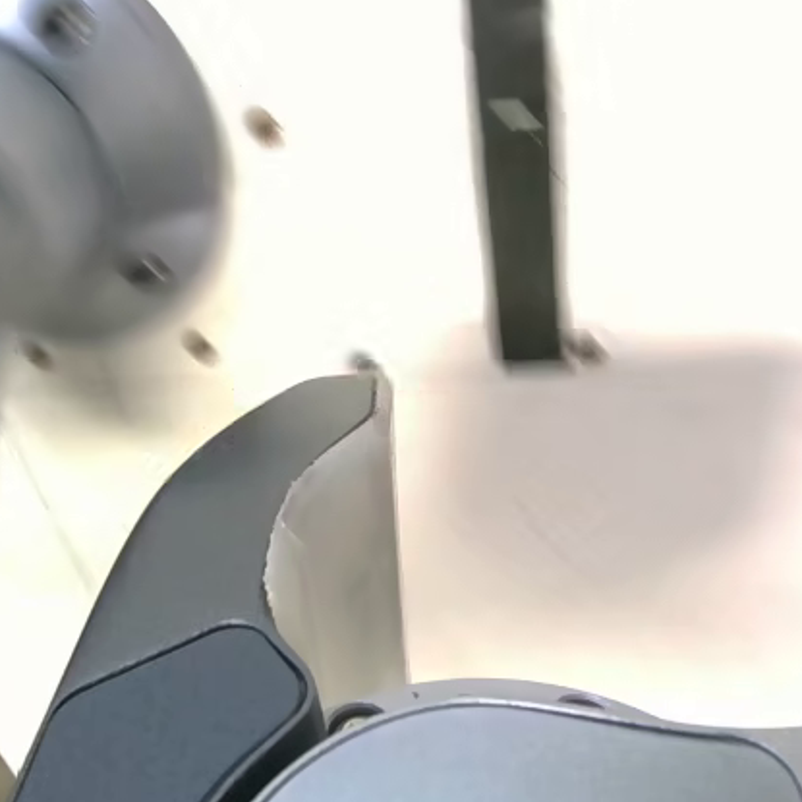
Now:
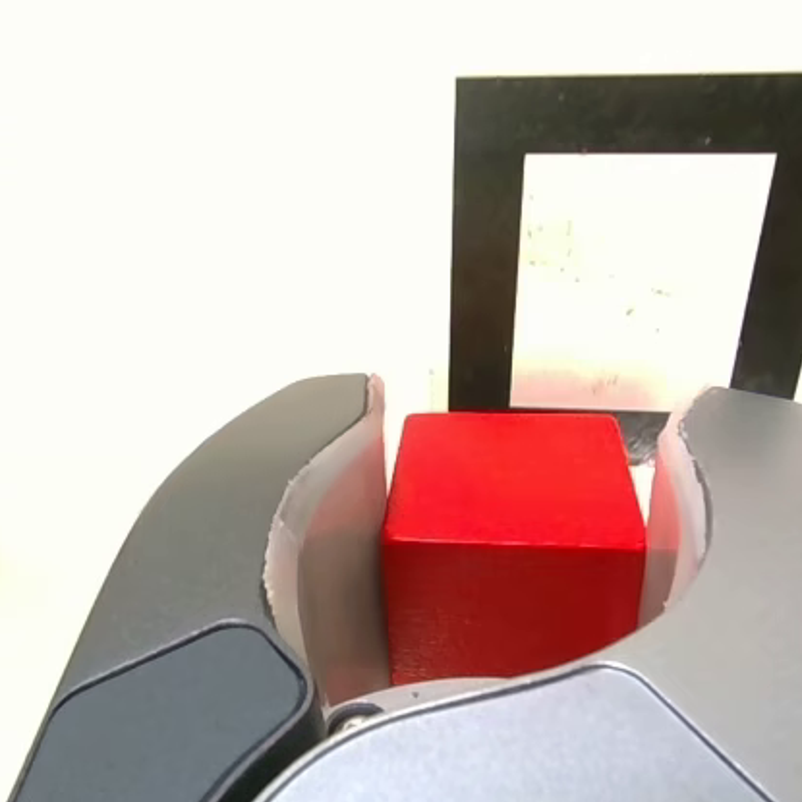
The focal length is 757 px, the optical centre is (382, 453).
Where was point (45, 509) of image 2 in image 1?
[673, 431]
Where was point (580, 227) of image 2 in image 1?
out of view
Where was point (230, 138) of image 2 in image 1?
out of view
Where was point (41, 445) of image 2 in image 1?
[696, 353]
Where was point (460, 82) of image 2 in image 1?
out of view
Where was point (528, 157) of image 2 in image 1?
out of view
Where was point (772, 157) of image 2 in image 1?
out of view
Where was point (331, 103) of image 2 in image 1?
out of view
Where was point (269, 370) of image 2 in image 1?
out of view
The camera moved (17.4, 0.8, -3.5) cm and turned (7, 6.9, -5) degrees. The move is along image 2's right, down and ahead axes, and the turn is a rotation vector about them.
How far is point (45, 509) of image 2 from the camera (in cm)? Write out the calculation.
In image 1: (673, 431)
Lens distortion: small
Without the rotation = (673, 431) rotated by (-7, -6.9, 5) degrees = (571, 544)
Parallax in x = 571 - 45 = 526 px
Pixels from centre = 571 - 382 = 189 px
Depth = (focal length * move right - pixels from centre * move ahead) / parallax = (757 * 17.4 - 189 * (-3.5)) / 526 = (13171.8 - (-661.5)) / 526 = 13833.3 / 526 = 26.3 cm
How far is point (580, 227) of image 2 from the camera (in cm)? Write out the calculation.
In image 1: out of view, so can't triangulate
Depth by eye: about 19.7 cm
